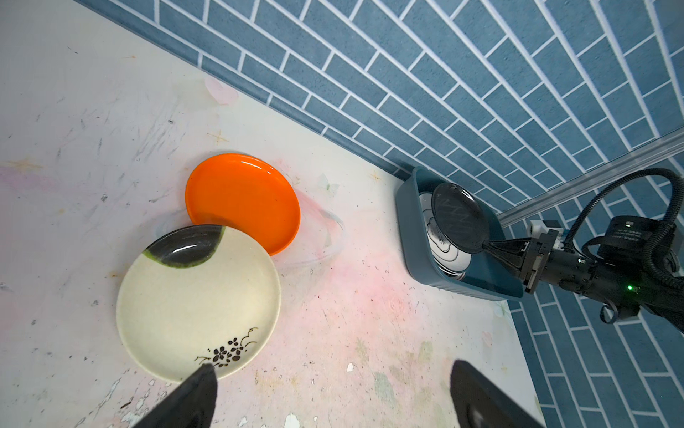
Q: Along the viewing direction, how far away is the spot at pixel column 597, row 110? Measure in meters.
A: 0.474 meters.
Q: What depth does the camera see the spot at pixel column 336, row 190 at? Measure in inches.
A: 18.1 inches.
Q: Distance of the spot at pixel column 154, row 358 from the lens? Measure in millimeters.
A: 226 millimeters.
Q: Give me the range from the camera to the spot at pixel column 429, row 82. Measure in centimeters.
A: 43.1 centimeters.
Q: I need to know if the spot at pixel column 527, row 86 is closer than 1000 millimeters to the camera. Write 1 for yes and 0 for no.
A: 1
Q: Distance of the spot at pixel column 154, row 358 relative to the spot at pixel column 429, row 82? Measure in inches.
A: 21.2 inches.
